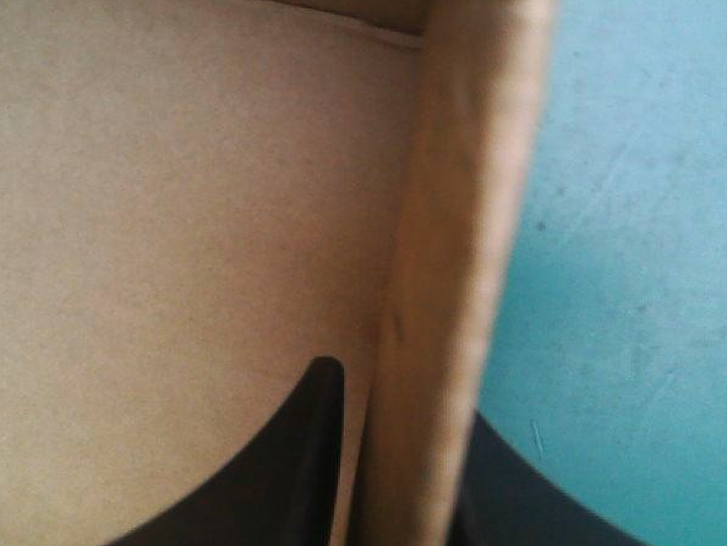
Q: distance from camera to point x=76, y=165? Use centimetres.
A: Relative to the camera, point x=76, y=165 sits at a depth of 14.8 centimetres.
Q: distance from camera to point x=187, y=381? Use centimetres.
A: Relative to the camera, point x=187, y=381 sits at a depth of 16.0 centimetres.
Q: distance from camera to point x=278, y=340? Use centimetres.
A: Relative to the camera, point x=278, y=340 sits at a depth of 15.4 centimetres.
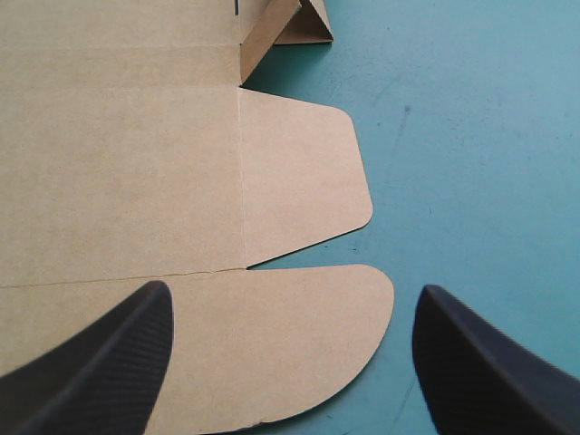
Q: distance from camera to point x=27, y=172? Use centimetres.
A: Relative to the camera, point x=27, y=172 sits at a depth of 34.6 centimetres.
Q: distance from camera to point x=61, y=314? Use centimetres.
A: Relative to the camera, point x=61, y=314 sits at a depth of 27.5 centimetres.
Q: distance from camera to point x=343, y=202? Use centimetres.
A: Relative to the camera, point x=343, y=202 sits at a depth of 34.3 centimetres.
